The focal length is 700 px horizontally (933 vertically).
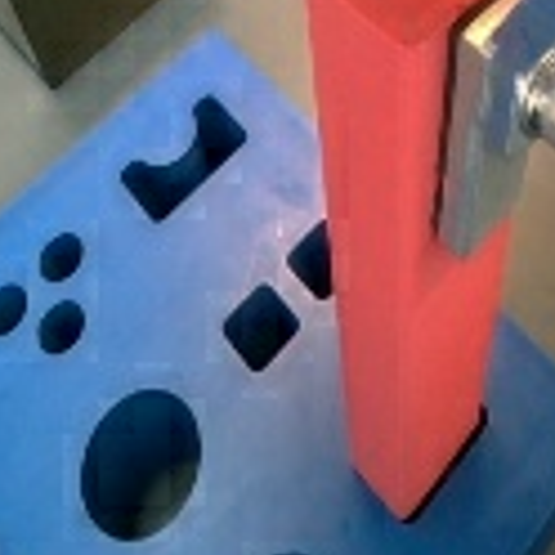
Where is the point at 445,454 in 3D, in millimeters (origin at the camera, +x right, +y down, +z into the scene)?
(55, 43, 224)

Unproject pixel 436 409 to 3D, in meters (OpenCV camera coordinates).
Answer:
(0.046, 0.029, 0.200)

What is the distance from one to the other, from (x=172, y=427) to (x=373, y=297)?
14.0 cm

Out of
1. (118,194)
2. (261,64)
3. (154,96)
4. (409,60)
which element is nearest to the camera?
(409,60)

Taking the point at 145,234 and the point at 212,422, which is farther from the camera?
the point at 145,234

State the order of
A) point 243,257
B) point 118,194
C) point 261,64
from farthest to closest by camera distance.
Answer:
point 261,64, point 118,194, point 243,257

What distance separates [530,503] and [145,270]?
0.534ft

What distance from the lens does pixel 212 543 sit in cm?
23.7

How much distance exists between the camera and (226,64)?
33.7 cm

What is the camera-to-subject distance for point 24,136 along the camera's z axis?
414 mm

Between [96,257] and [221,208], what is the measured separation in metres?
0.053

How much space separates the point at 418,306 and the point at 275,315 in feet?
0.425

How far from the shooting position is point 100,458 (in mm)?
271

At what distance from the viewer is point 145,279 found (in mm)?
290

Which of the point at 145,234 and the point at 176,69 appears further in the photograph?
the point at 176,69

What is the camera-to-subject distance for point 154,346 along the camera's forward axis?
27.5 centimetres

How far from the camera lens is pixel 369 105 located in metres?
0.130

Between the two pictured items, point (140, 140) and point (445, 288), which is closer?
point (445, 288)

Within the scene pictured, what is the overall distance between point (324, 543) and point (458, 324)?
3.19 inches

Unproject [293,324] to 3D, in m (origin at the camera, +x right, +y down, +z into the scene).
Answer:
(0.007, 0.014, 0.280)

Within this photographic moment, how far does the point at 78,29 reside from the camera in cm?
42.0

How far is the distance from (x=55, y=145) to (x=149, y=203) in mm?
101

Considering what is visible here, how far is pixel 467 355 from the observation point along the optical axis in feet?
0.644
